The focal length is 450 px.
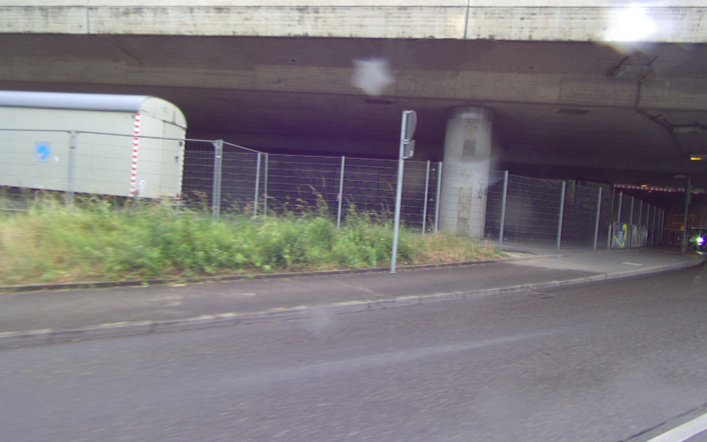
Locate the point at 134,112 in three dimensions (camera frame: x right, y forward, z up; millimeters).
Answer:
(-5178, 10398, 2453)

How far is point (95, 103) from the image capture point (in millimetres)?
10573

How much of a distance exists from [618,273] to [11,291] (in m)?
12.4

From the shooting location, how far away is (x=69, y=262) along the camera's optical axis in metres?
6.75

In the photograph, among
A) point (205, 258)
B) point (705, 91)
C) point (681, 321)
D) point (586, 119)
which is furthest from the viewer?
point (586, 119)

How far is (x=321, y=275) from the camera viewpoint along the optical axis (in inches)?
328

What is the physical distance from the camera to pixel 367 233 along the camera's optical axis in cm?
999

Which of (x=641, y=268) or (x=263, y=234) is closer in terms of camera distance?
(x=263, y=234)

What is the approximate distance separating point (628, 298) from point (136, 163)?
1065cm

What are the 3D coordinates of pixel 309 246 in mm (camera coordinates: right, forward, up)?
(-879, 9040, -498)

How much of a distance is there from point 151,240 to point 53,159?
5507 mm

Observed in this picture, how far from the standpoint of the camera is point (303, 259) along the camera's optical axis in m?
8.67

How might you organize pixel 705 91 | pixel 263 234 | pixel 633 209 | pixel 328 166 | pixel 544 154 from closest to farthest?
pixel 263 234
pixel 705 91
pixel 633 209
pixel 544 154
pixel 328 166

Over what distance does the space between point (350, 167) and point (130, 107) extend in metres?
28.1

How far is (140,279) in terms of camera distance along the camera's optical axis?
690cm

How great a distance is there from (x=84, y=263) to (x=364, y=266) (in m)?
4.96

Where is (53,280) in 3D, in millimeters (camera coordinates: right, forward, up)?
(-4311, 6291, -819)

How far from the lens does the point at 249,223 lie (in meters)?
9.03

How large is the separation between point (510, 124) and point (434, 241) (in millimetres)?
10084

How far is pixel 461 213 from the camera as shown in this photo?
15.6 meters

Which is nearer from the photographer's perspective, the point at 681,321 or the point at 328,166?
the point at 681,321

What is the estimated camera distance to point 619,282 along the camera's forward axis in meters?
10.0

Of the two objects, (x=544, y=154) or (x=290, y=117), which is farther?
(x=544, y=154)
